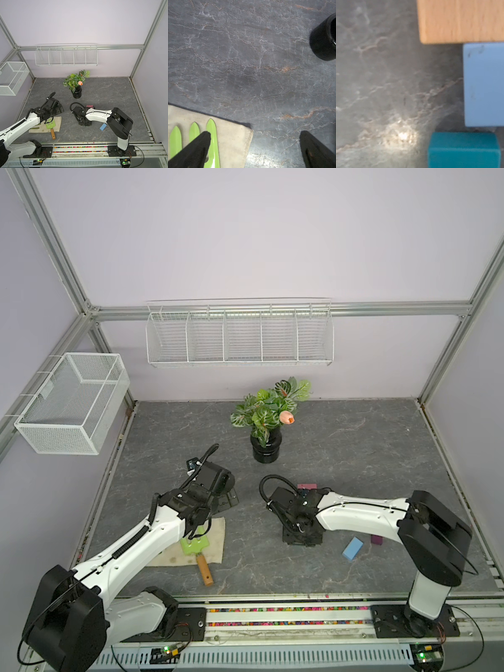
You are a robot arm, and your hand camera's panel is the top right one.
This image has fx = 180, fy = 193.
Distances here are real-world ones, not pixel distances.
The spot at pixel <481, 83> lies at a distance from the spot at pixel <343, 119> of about 0.07 m.
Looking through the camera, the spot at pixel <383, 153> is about 0.09 m away.
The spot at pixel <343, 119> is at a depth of 0.09 m.
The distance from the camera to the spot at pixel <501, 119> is 0.06 m.
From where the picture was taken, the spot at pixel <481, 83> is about 0.06 m away.
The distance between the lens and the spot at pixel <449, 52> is 0.08 m.
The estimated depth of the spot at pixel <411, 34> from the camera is 0.08 m.
